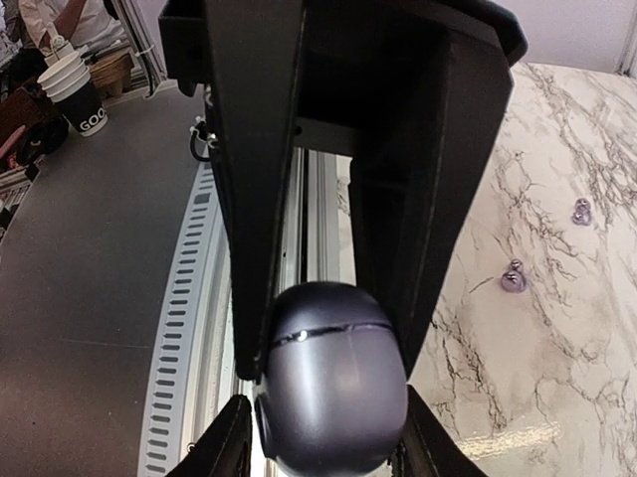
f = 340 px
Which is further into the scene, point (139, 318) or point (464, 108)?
I think point (139, 318).
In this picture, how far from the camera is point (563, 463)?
Point (563, 463) sits about 6.5 inches away.
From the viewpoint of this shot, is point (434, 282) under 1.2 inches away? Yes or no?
no
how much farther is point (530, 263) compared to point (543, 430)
About 3.2 inches.
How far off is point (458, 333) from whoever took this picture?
Looks like 9.7 inches.
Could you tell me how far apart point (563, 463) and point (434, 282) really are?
I get 9.7 inches.
